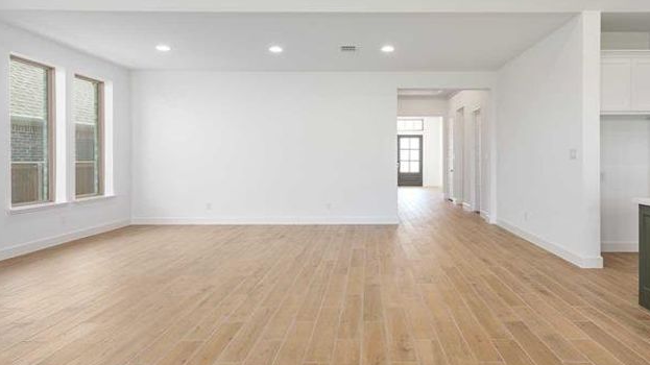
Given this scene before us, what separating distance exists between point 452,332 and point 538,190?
355 centimetres

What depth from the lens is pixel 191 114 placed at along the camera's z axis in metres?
8.14

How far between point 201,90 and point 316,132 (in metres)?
2.19

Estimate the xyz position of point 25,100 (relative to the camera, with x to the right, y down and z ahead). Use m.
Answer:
(-3.81, -1.07, 6.06)

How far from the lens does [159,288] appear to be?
4219 mm

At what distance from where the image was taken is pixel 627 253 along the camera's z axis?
5.17 m

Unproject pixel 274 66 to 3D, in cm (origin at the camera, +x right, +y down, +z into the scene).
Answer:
(-81, -198, 751)

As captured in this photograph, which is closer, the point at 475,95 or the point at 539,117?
the point at 539,117

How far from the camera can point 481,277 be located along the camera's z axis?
424cm

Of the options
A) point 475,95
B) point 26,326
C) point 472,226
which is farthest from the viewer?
point 475,95

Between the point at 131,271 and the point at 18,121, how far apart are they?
2725 millimetres

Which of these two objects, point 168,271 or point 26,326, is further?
point 168,271

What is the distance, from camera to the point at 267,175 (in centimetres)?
812

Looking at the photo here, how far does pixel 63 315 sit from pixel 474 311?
3.12 m

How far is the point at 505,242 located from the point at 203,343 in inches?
178

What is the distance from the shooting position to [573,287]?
152 inches

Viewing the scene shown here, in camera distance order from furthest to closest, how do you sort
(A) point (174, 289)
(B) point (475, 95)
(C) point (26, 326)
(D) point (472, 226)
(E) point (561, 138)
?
(B) point (475, 95)
(D) point (472, 226)
(E) point (561, 138)
(A) point (174, 289)
(C) point (26, 326)

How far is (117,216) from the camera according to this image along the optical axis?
7881 millimetres

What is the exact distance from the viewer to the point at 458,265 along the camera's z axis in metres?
4.75

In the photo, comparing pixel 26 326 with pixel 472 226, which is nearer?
pixel 26 326

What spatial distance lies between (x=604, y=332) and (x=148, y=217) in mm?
7451

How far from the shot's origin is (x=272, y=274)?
15.1ft

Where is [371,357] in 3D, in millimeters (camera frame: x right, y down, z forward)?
(292, 1029, 2597)
